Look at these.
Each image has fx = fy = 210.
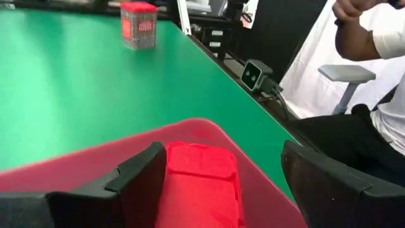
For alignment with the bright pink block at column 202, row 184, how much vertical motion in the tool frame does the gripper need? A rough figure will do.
down 9 millimeters
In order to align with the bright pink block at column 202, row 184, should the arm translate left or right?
left
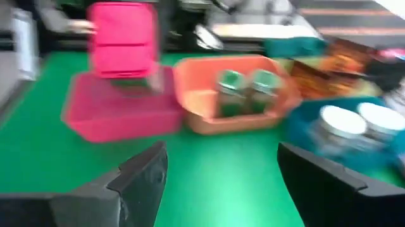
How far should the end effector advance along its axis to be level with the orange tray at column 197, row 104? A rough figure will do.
321 millimeters
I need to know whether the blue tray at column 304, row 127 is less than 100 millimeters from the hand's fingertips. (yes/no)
no
